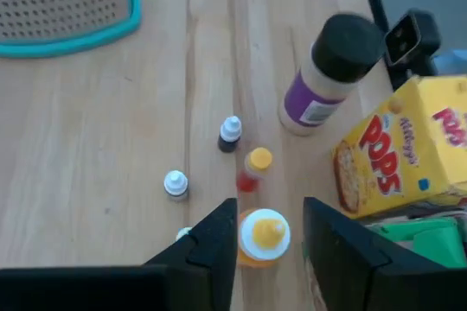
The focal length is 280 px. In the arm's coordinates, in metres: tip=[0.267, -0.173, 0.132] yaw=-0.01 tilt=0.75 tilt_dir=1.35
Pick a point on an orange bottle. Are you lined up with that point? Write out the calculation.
Orange bottle: at (263, 238)
Going straight down, the gripper lands at: (246, 224)
Error right in the image: about 0.007 m
Error up in the image: about -0.009 m
Image right, in the arm's axes = (cos(yaw), sin(yaw)) = (cos(-0.01), sin(-0.01)) = (1.000, -0.010)
Image up, in the arm's axes = (-sin(yaw), cos(yaw)) = (0.010, 1.000)
Move = error right * image right + error up * image up = 0.007 * (1.000, -0.010) + (-0.009) * (0.010, 1.000) = (0.007, -0.009) m
Target = tip + move = (0.267, -0.173) + (0.007, -0.009) = (0.274, -0.182) m
Distance to move = sqrt(0.007^2 + (-0.009)^2) = 0.011 m
Lined up (within 0.02 m)? 0.011 < 0.02, so yes
